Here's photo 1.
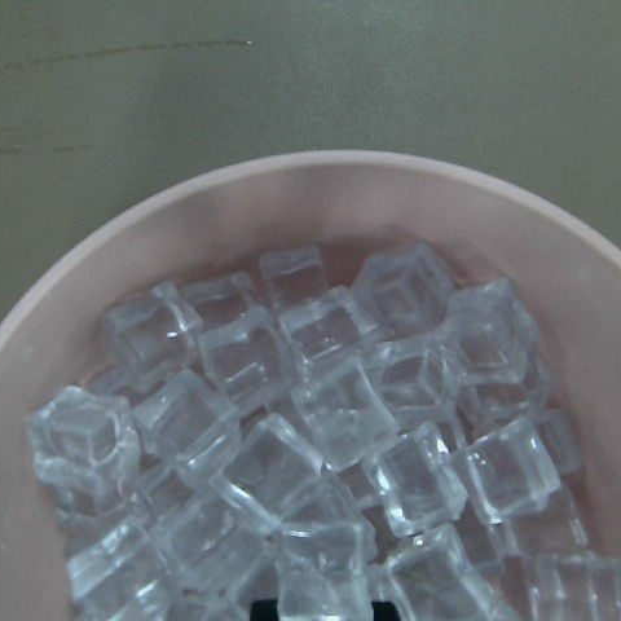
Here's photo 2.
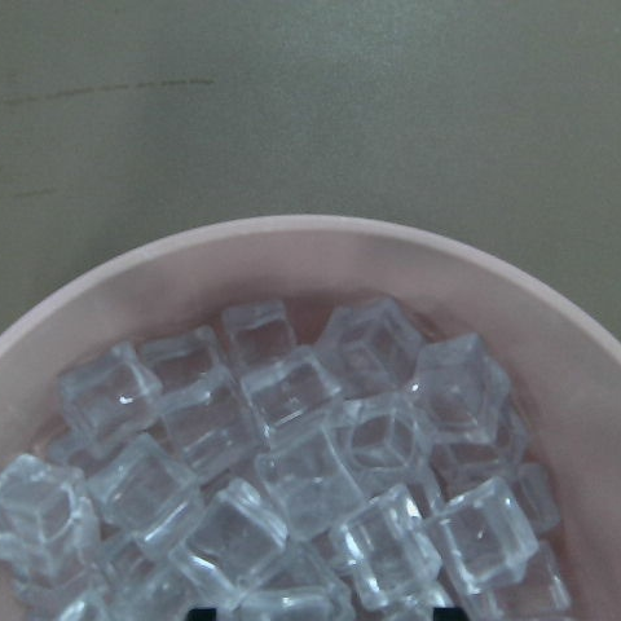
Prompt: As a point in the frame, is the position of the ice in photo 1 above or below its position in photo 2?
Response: above

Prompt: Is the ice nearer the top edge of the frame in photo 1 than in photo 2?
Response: yes

